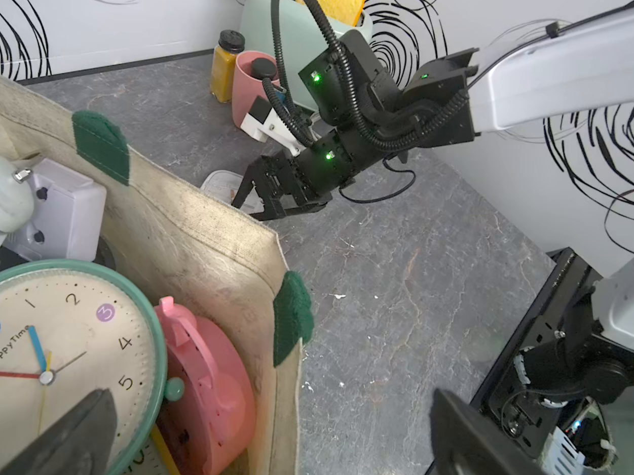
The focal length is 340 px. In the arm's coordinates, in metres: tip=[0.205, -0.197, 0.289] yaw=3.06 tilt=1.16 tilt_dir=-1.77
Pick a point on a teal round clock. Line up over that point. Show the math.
Teal round clock: pixel (50, 333)
Going straight down, the gripper lands at: (208, 455)
Offset right in the picture ≈ -0.099 m
Offset up in the picture ≈ 0.051 m
Picture right, in the arm's axes = (cos(yaw), sin(yaw)) = (cos(3.06), sin(3.06)) = (-0.997, 0.082)
Picture up, in the arm's axes = (-sin(yaw), cos(yaw)) = (-0.082, -0.997)
Move = offset right × picture right + offset up × picture up = -0.099 × (-0.997, 0.082) + 0.051 × (-0.082, -0.997) = (0.095, -0.059) m
New position = tip + move = (0.205, -0.197) + (0.095, -0.059) = (0.300, -0.256) m
Distance to move = √(0.095² + (-0.059)²) = 0.112 m
Lined up before moving (within 0.02 m)? 0.112 ≥ 0.02, so no
